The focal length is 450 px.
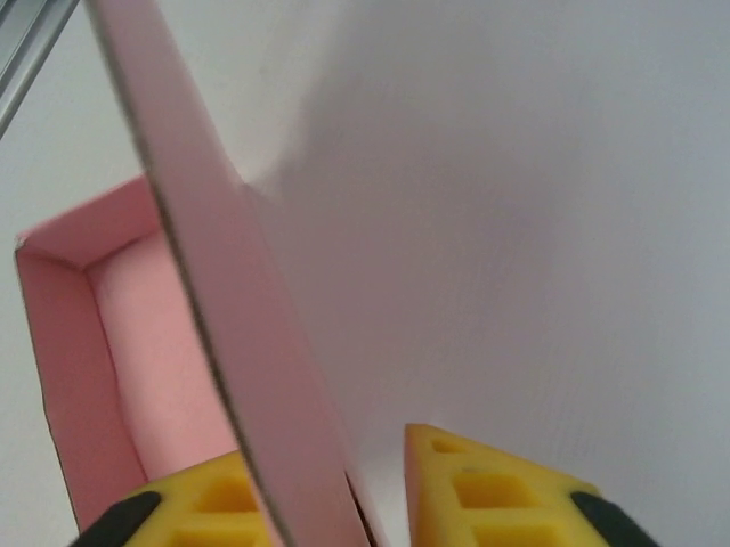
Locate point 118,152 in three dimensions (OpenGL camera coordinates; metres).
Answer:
(-0.139, 0.068, -0.247)

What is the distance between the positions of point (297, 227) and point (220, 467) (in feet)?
0.55

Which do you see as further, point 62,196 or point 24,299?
point 62,196

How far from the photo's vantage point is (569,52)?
0.23 meters

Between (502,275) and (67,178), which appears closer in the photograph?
(502,275)

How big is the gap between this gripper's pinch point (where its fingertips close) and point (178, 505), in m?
0.04

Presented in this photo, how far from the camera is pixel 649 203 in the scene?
21.1 cm

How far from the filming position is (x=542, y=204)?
0.22 meters

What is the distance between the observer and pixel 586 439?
7.47 inches

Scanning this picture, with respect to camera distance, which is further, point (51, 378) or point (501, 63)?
point (501, 63)

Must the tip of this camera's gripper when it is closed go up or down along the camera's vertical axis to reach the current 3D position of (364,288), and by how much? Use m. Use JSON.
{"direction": "up", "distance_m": 0.028}

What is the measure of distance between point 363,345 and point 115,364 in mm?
122

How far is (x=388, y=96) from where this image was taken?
0.797ft

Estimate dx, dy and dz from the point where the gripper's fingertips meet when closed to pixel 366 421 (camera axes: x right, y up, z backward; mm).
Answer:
(-1, -32, -110)

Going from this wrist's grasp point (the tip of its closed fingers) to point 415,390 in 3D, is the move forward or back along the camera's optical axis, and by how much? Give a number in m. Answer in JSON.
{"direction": "forward", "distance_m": 0.110}

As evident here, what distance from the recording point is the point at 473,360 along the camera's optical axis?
204mm

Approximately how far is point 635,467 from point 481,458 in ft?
0.50

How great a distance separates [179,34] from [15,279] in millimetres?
170

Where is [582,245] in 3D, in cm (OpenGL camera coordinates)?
(10.2, 1.3, -21.0)

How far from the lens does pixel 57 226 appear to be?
0.689ft

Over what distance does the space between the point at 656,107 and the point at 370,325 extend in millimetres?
180

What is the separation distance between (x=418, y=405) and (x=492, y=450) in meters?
0.13

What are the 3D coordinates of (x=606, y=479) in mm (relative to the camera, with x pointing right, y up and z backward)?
(100, -87, -185)

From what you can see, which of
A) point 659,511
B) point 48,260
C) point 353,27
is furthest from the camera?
point 353,27

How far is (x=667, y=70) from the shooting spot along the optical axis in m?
0.23

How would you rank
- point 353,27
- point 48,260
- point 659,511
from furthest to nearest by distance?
point 353,27 → point 48,260 → point 659,511

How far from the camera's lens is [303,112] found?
24.6 centimetres
